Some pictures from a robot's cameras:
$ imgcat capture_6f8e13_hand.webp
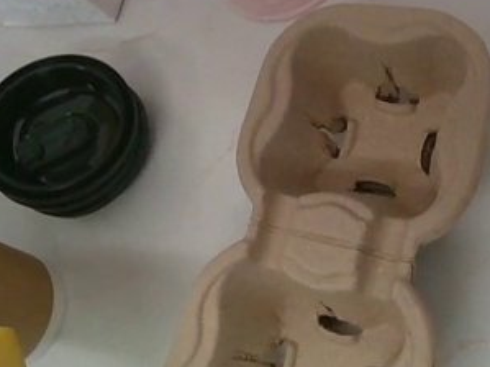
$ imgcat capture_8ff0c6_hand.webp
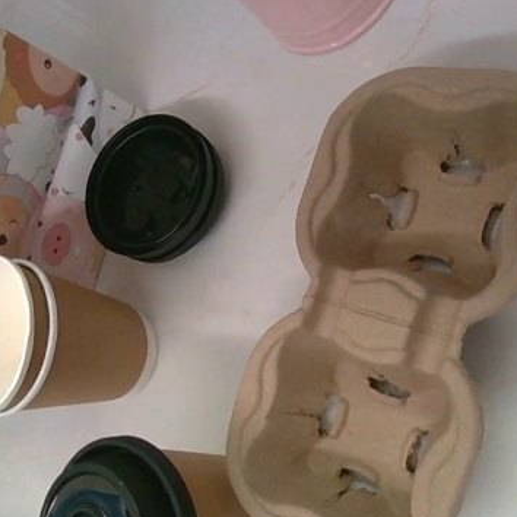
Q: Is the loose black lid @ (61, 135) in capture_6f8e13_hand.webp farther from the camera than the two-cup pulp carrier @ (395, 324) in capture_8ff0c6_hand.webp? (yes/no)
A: Yes.
